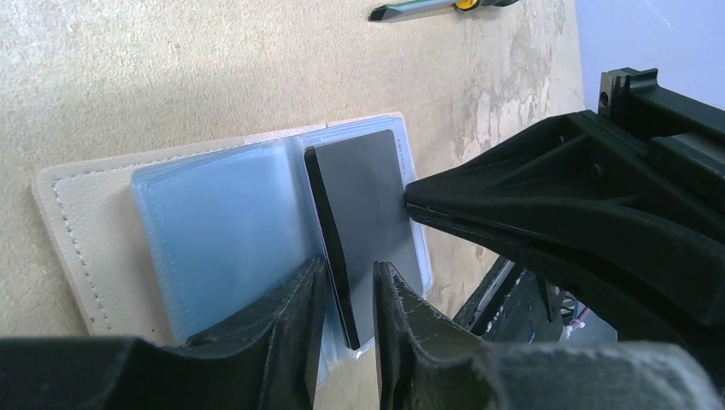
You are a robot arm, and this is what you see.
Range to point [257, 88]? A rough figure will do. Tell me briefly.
14 cm, roughly.

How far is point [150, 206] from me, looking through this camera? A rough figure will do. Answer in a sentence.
It's roughly 10 cm from the lens.

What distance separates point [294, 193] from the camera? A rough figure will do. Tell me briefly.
Depth: 14 cm.

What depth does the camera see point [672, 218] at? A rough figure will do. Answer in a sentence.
It's about 10 cm away.

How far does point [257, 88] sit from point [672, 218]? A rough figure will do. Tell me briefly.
Just about 14 cm.

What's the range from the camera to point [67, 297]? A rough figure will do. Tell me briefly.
9 cm, roughly.

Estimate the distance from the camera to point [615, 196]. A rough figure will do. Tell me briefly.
Somewhere near 13 cm.

